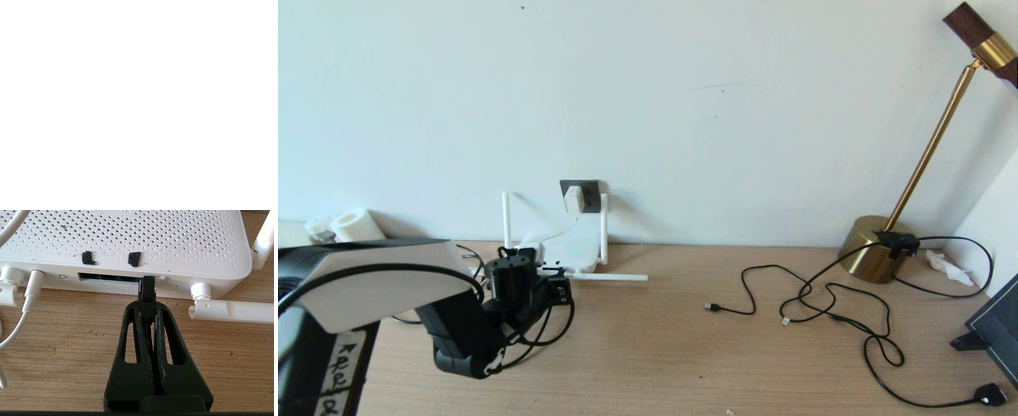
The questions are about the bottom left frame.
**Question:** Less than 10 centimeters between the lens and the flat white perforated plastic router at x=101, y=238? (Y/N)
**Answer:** N.

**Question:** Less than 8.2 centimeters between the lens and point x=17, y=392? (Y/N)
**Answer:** N.

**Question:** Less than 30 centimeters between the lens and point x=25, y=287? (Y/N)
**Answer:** Y.

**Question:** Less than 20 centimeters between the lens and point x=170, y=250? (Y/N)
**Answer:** Y.

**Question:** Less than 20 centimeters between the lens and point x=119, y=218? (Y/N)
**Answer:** Y.

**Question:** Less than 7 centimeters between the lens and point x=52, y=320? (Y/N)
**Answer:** N.

